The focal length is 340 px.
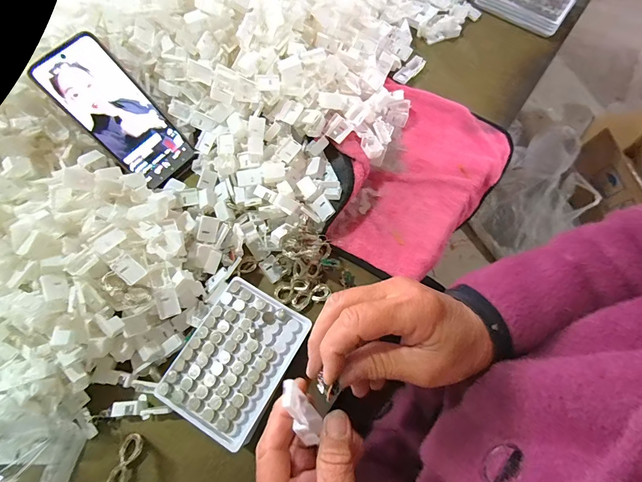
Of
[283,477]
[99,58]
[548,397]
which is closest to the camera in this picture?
[548,397]

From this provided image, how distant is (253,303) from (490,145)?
1.179 ft

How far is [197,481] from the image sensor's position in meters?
0.322

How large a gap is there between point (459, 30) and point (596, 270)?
0.424m

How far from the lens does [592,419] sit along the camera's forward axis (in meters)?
0.178

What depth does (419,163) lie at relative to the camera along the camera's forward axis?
437 mm

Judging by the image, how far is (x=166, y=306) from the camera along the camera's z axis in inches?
12.75

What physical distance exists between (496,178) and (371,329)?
0.339 metres

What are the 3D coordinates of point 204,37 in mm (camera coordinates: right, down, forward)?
(-130, -228, 382)

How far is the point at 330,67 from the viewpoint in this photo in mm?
382

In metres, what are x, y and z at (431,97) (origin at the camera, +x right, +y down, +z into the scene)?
(0.149, -0.194, 0.460)

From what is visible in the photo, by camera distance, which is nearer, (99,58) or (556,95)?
(99,58)

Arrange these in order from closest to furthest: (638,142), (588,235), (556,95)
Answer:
1. (588,235)
2. (638,142)
3. (556,95)

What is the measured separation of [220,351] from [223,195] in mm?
183

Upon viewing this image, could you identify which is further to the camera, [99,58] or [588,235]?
[99,58]

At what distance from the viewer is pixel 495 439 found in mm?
221

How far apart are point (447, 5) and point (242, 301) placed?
1.774 feet

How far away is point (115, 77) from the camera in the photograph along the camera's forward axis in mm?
370

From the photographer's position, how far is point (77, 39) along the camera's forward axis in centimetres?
34.8

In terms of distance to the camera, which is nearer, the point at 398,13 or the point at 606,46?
the point at 398,13

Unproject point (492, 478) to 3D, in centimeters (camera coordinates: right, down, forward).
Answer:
(10.3, 14.3, 20.5)

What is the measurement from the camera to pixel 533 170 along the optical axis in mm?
1007

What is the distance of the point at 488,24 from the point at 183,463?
0.709 metres
